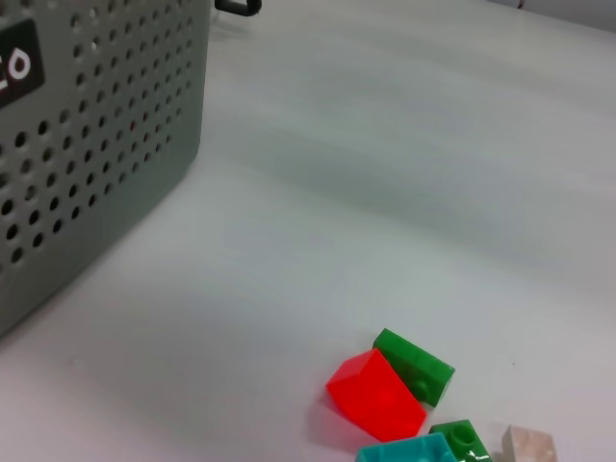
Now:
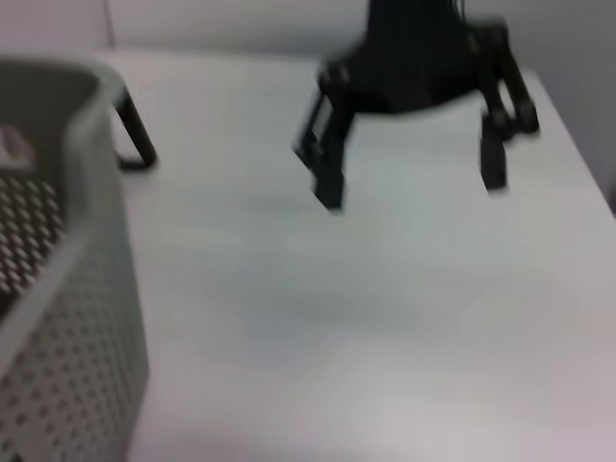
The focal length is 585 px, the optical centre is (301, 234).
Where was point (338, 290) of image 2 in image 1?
[412, 155]
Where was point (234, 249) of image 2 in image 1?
[313, 100]
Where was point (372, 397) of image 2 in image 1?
[422, 240]
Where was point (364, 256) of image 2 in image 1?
[449, 139]
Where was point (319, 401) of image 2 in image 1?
[362, 228]
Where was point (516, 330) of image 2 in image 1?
[606, 235]
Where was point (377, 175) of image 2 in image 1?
[484, 87]
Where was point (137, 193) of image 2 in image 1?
[231, 40]
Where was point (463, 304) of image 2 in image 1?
[550, 201]
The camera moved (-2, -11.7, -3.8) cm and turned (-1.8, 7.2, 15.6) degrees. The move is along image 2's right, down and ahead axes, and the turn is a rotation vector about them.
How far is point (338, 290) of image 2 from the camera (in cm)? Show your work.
Match in image 1: (412, 155)
Lens distortion: small
With the camera's turn undone = (412, 155) rotated by (1.8, -7.2, -15.6) degrees = (311, 121)
Shift in y = 121 - 290 = -169 px
Pixels from centre = 121 - 234 = -113 px
Depth = (focal length * move down - pixels from centre * move ahead) / shift = (585 * (-11.7) - (-113) * (-3.8)) / (-169) = (-6844.5 - 429.4) / (-169) = -7273.9 / (-169) = 43.0 cm
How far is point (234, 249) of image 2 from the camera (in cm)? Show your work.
Match in image 1: (313, 100)
Lens distortion: small
With the camera's turn undone = (313, 100) rotated by (1.8, -7.2, -15.6) degrees = (200, 91)
Shift in y = 91 - 249 = -158 px
Pixels from centre = 91 - 234 = -143 px
Depth = (focal length * move down - pixels from centre * move ahead) / shift = (585 * (-11.7) - (-143) * (-3.8)) / (-158) = (-6844.5 - 543.4) / (-158) = -7387.9 / (-158) = 46.8 cm
